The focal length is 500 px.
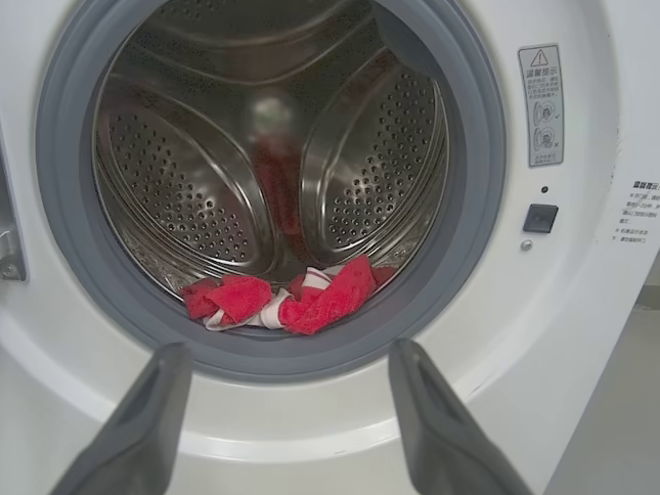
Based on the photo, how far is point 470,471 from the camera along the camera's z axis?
0.070 m

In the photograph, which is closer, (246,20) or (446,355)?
(446,355)

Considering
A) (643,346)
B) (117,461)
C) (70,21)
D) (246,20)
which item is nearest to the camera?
(117,461)

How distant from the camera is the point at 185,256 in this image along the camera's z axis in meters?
0.760

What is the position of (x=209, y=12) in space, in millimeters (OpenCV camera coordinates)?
(-152, -292, 646)

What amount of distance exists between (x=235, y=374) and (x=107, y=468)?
371 mm

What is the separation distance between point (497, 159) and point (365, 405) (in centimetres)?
23.9

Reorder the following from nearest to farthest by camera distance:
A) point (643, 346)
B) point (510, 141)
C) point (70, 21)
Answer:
point (70, 21)
point (510, 141)
point (643, 346)

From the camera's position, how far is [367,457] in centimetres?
45.4

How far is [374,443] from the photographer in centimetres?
45.0

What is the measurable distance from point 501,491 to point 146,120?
71.7cm

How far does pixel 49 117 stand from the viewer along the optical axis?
32.8 cm

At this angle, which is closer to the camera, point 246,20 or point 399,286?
point 399,286

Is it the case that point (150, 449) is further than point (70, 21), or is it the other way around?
point (70, 21)

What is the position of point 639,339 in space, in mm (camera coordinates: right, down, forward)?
(740, 223, 1224)

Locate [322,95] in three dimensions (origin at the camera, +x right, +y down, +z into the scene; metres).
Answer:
(-0.011, -0.198, 0.688)

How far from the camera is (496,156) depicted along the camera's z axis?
1.236ft

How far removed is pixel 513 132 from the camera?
1.227 feet

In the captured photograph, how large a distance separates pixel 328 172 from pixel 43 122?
1.435ft

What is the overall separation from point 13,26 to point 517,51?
323 millimetres

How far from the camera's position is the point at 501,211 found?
398 millimetres

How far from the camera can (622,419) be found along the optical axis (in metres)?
0.933

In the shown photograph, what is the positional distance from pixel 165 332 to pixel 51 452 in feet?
0.532
